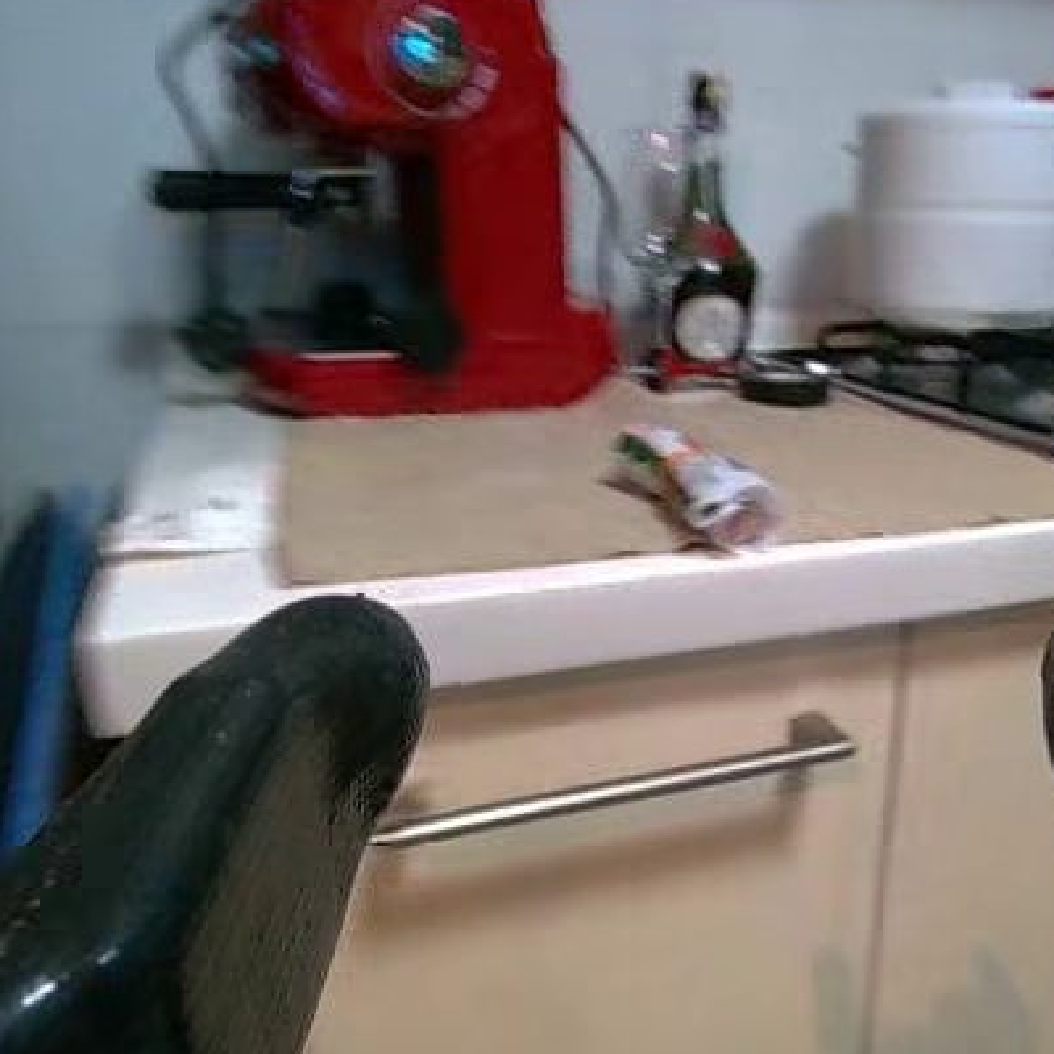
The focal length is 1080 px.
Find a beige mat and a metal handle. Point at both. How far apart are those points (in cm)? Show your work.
Beige mat: pixel (575, 475), depth ~ 55.3 cm
Metal handle: pixel (617, 786), depth ~ 44.2 cm
Offset in the image plane ~ 13.8 cm
Depth offset = 55.3 - 44.2 = 11.1 cm
Total distance = sqrt(offset in the image plane**2 + depth offset**2) = sqrt(13.8**2 + 11.1**2) = 17.7 cm
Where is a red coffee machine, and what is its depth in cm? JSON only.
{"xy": [380, 185], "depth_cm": 76.3}
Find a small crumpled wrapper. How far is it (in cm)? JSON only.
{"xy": [689, 480], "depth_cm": 46.0}
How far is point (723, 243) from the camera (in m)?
0.892
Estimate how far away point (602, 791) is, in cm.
43.8
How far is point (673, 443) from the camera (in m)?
0.507
